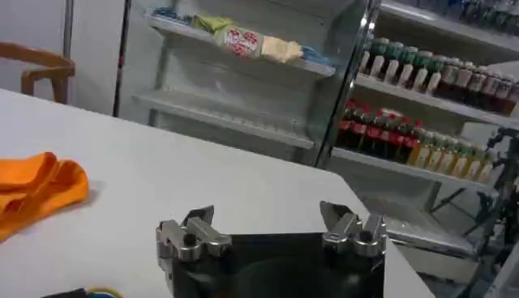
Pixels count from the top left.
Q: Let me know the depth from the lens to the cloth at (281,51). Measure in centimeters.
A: about 121.8cm
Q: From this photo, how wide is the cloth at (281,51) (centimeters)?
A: about 9.6cm
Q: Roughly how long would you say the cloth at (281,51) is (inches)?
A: about 7.3in
